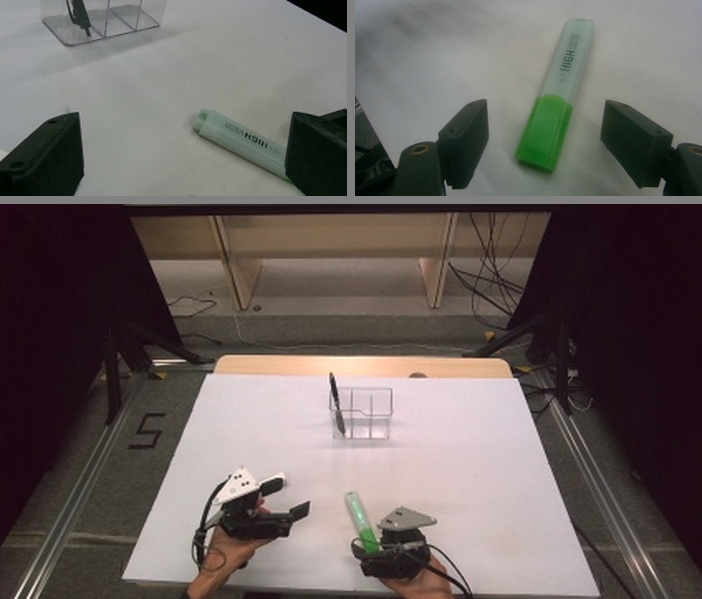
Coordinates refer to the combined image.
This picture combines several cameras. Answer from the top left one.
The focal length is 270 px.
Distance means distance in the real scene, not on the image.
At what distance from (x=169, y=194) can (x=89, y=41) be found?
0.177m

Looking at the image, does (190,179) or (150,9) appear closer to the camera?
(190,179)

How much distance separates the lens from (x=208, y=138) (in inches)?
8.53

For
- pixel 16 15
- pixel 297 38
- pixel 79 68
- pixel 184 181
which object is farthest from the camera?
pixel 297 38

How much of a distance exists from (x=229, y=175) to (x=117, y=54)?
159 millimetres

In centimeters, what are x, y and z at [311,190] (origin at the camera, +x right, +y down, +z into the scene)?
(4.3, 2.9, 8.5)

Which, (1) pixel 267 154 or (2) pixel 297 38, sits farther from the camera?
(2) pixel 297 38

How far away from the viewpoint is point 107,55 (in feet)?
0.883

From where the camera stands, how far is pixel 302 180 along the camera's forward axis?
0.291 ft

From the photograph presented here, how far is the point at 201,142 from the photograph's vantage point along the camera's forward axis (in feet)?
0.714

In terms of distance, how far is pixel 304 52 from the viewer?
0.396m

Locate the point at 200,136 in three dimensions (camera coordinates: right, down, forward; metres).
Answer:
(0.022, 0.031, 0.222)

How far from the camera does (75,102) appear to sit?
21.4 centimetres

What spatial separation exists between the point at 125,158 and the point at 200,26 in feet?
0.783

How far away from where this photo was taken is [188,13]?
393 mm

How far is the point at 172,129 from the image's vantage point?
219 millimetres

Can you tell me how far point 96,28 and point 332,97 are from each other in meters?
0.276
